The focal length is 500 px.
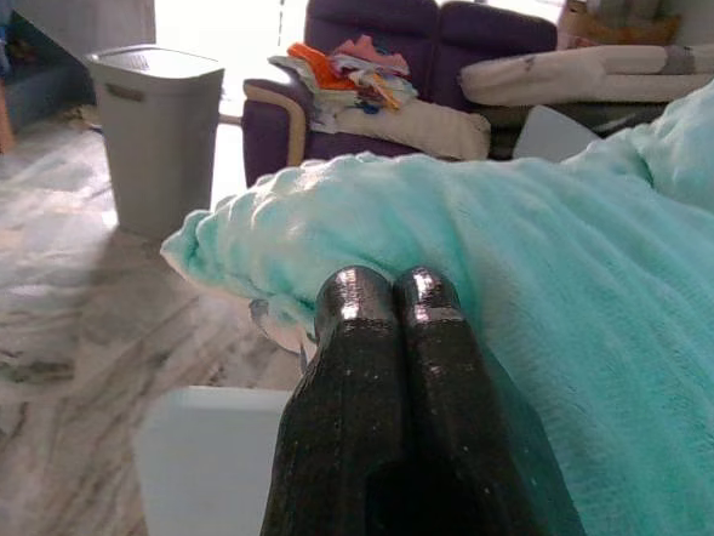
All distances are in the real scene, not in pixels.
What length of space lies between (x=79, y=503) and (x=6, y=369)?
1.396 ft

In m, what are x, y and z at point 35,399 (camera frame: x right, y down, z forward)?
(-0.726, 0.297, 1.117)

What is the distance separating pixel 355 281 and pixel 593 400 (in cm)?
4.8

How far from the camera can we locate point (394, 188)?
0.126 m

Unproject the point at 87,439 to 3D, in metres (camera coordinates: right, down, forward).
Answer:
(-0.576, 0.367, 1.058)

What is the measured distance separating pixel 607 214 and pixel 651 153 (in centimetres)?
6.6

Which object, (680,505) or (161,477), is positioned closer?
(680,505)

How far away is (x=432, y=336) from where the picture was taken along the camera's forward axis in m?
0.071

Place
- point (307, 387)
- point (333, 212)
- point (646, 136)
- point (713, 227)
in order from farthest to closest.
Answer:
point (646, 136) > point (713, 227) > point (333, 212) > point (307, 387)

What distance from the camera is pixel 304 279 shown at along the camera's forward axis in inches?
4.76

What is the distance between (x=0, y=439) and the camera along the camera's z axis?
102.9cm

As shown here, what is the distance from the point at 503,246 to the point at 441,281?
0.093ft

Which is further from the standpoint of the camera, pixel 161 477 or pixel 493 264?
pixel 161 477

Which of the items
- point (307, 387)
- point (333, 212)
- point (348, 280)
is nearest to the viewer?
point (307, 387)

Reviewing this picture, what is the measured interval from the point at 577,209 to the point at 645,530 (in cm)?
8.9

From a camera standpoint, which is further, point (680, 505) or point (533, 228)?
point (533, 228)

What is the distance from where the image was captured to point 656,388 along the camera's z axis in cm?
9.3

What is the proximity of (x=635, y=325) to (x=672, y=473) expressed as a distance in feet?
0.103

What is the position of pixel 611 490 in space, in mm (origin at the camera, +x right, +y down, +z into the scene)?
(40, 35, 79)

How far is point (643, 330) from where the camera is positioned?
0.103m

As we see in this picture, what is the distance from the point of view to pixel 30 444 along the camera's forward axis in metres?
1.030

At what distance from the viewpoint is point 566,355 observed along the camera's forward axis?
0.094 m

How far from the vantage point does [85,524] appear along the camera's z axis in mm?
930
